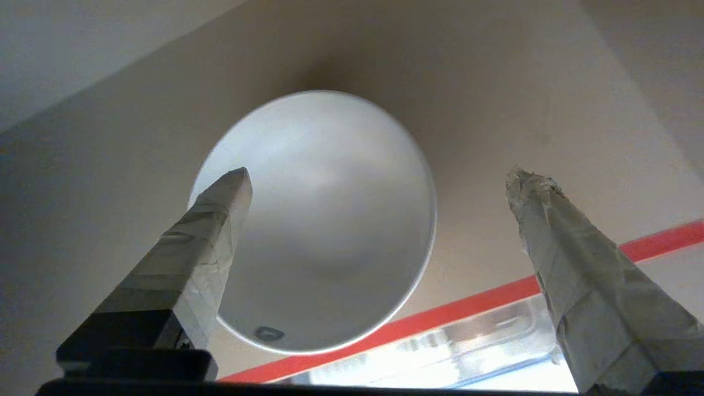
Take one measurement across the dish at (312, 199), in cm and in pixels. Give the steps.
Physical size ≈ 12.0 cm
Edge pixels: (284, 97), (352, 342)
Apparent size = √((352 − 284)² + (342 − 97)²) = 254 px
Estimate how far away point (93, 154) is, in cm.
28.6
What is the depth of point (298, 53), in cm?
25.2
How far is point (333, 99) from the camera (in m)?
0.169
